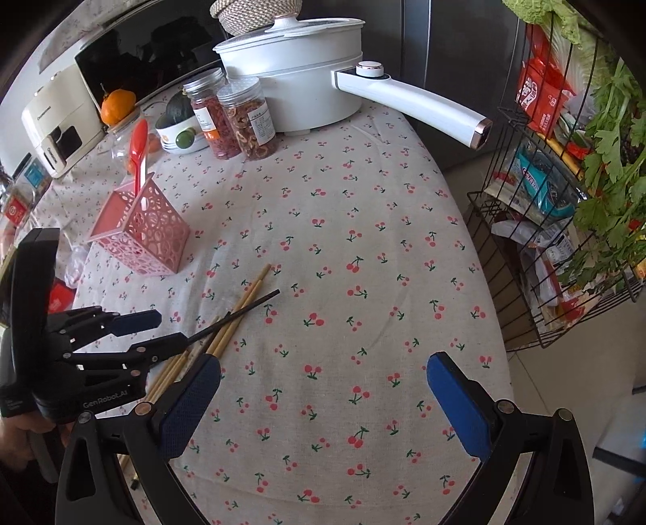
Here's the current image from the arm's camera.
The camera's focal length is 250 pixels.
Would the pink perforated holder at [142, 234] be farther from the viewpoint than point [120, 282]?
No
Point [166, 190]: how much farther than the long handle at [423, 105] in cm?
~12.5 centimetres
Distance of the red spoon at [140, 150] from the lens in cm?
~16.5 centimetres
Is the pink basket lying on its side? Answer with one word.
No
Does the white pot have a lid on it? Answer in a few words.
Yes, it does.
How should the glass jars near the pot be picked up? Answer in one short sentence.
Grip each jar firmly around its body and lift it straight up, without squeezing too hard.
